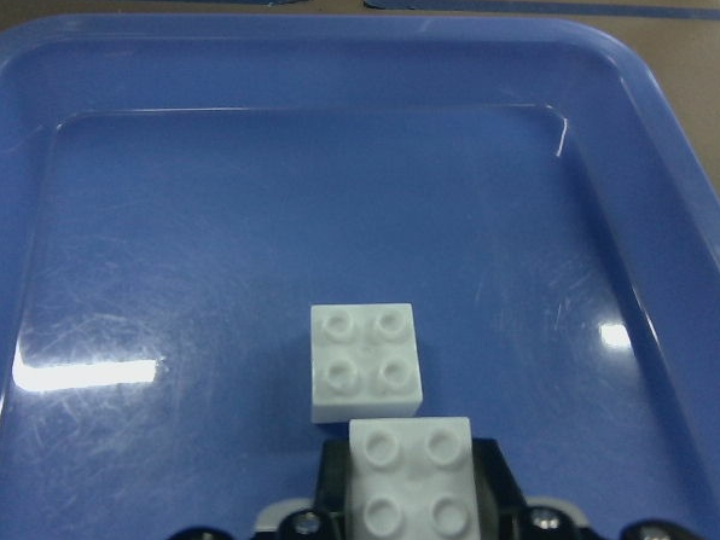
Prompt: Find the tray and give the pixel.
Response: (656, 126)

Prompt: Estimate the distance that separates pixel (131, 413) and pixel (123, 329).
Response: 3 centimeters.

